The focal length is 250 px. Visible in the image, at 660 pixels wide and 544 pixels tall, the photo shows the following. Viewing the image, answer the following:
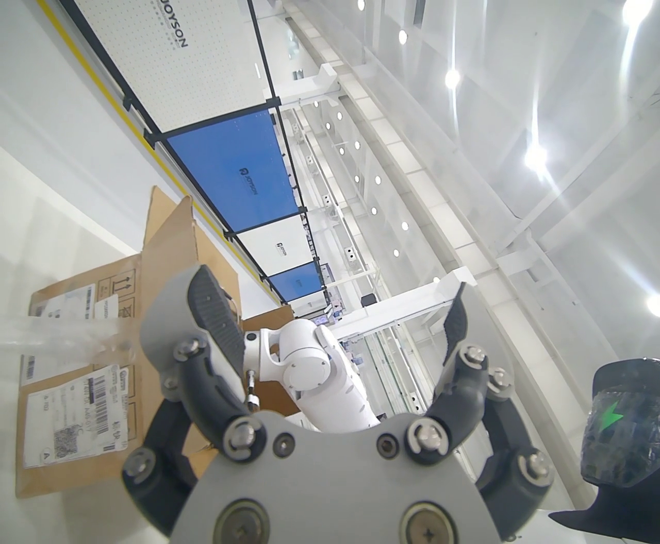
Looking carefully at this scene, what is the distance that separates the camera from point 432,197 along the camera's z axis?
5.46m

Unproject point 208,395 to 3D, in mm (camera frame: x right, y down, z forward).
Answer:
(-38, 36, 70)

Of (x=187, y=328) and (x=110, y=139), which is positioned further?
(x=110, y=139)

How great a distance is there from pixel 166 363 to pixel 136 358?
22.7cm

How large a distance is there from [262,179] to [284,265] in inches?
70.92

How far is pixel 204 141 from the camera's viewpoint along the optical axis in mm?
2183

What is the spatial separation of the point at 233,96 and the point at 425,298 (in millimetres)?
5122

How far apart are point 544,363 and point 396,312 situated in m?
2.90

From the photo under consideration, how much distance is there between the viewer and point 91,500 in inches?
10.50

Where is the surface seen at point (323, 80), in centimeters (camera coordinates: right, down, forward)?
(-38.7, -523.7, 654.8)

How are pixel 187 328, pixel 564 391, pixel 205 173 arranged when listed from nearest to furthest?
pixel 187 328 < pixel 205 173 < pixel 564 391

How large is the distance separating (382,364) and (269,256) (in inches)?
190.46

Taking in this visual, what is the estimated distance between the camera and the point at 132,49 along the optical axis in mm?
1500

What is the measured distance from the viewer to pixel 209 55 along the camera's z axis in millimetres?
1684

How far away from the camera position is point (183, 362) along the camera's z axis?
2.95 inches

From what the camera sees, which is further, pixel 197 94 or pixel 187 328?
pixel 197 94

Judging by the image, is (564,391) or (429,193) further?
(429,193)

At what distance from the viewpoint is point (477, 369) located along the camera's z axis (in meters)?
0.08

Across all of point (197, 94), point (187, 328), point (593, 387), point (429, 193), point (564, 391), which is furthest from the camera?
point (429, 193)

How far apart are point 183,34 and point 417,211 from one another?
5372mm

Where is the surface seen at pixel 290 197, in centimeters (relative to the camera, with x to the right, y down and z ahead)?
(-57.3, -93.0, 306.0)

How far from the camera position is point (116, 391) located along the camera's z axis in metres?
0.23

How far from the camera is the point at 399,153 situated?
19.361 ft
